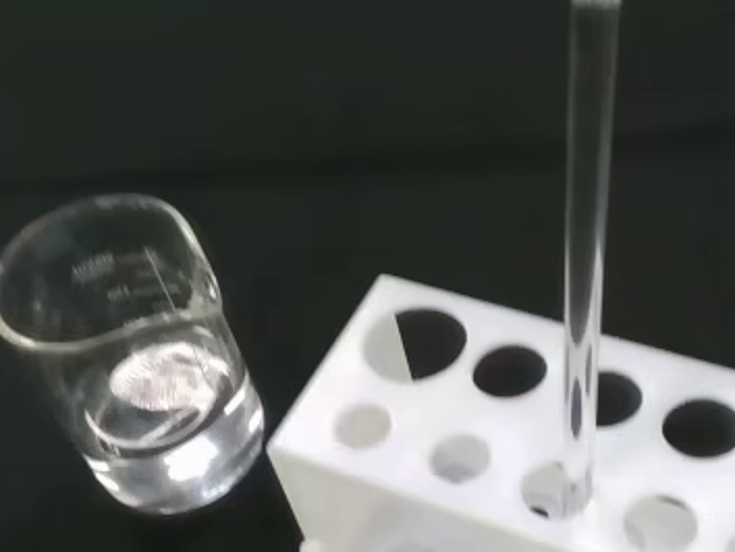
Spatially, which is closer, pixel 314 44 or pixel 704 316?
pixel 704 316

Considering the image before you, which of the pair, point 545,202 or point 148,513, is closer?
point 148,513

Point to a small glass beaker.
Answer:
(142,364)

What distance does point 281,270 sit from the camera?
0.529 m

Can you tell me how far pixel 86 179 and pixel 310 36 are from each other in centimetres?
13.4

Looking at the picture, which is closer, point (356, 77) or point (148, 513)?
point (148, 513)

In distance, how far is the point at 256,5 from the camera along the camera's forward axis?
26.19 inches

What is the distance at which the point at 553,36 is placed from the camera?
60.3cm

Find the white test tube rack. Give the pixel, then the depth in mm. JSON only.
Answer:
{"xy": [688, 540], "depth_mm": 327}

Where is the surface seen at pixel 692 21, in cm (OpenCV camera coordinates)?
(15.2, -11.9, 59.2)

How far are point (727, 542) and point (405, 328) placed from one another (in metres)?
0.133

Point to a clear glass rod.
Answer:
(586,266)

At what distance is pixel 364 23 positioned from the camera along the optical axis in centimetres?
63.7

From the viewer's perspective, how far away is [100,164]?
1.961ft

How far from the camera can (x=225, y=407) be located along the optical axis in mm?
440

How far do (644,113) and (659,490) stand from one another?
269 millimetres

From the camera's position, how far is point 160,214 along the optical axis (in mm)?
422

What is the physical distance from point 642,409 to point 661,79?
26.5cm

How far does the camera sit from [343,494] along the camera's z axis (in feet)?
1.185

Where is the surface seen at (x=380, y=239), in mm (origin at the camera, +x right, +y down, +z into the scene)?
(6, -15, 531)
